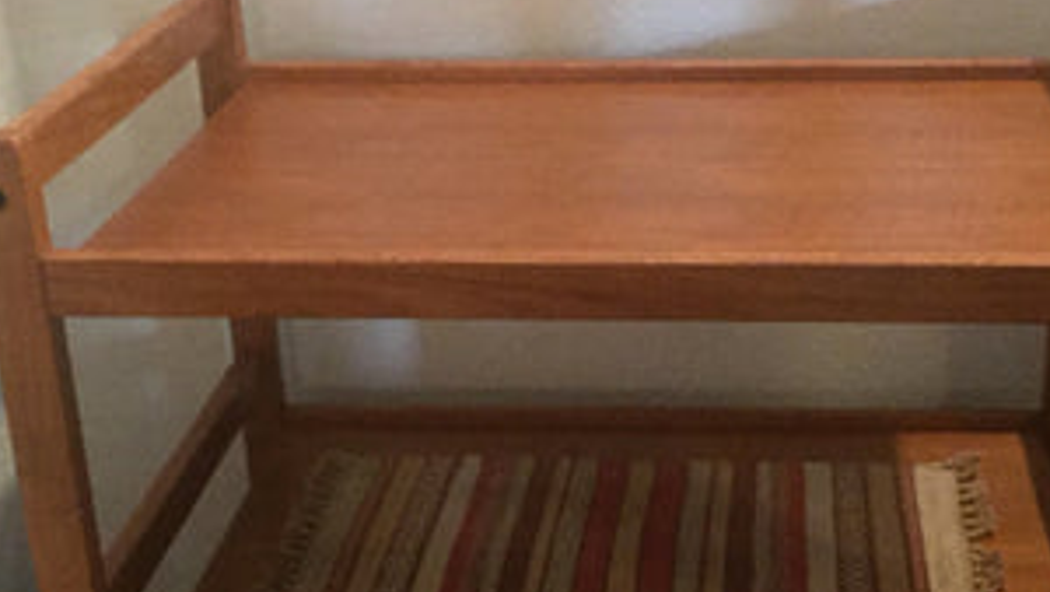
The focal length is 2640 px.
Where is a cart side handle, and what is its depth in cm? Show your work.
Position in the image: (134, 78)
Endpoints: (15, 152), (239, 5)
Size in the image = √((239 − 15)² + (152 − 5)²) = 268 px
Actual size ≈ 16.2 cm
Depth = focal length × actual size / size in the image = 2640 × 16.2 / 268 = 159.6 cm
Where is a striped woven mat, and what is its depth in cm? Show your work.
Position in the image: (638, 569)
Endpoints: (274, 562), (995, 569)
Size in the image = √((995 − 274)² + (569 − 562)²) = 721 px
Actual size ≈ 46.5 cm
Depth = focal length × actual size / size in the image = 2640 × 46.5 / 721 = 170.3 cm
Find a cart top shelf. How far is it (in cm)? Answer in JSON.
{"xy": [635, 197], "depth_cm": 154.7}
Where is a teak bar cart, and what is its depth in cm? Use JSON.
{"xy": [645, 243], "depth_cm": 146.7}
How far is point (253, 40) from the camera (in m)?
1.857
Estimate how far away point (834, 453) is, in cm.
184.5
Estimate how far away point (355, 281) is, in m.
1.442
